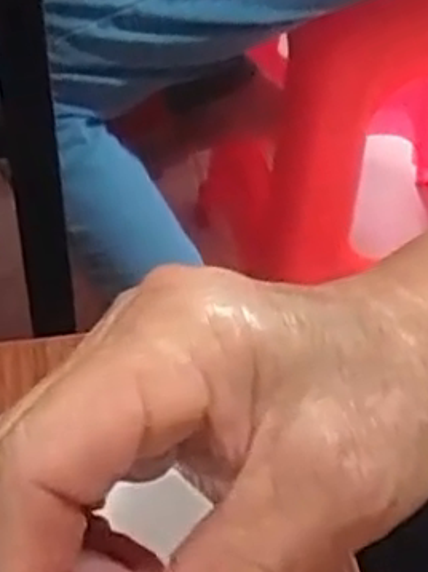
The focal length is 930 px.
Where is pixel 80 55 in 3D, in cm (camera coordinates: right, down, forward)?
(-10.3, -18.0, 71.0)

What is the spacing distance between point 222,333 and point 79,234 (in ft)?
1.99

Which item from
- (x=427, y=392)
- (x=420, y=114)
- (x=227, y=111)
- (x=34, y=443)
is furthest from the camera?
(x=420, y=114)

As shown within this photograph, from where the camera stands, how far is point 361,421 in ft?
0.63

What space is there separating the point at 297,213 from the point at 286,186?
25 millimetres

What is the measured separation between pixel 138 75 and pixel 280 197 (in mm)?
175

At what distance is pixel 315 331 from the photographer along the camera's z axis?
7.55 inches

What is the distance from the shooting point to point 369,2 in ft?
2.31

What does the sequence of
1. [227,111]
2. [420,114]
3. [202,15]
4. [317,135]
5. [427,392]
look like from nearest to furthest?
[427,392] → [202,15] → [317,135] → [227,111] → [420,114]

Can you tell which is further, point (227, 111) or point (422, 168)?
point (422, 168)

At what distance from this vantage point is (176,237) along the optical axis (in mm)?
820

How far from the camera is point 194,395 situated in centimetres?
18.1

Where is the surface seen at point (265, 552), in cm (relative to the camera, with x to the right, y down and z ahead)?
(0.9, 4.7, 18.4)

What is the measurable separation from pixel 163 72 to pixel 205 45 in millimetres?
45

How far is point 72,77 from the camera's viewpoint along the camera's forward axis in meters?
0.72

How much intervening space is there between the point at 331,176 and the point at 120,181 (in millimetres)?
175

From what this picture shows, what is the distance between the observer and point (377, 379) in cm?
19.7

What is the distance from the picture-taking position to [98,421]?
0.583 ft

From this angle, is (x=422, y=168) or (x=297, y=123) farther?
(x=422, y=168)

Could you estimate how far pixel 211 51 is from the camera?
2.337 feet

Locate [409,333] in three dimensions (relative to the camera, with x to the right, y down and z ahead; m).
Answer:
(0.040, 0.009, 0.208)

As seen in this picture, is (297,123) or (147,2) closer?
(147,2)

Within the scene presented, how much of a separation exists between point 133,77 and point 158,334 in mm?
577
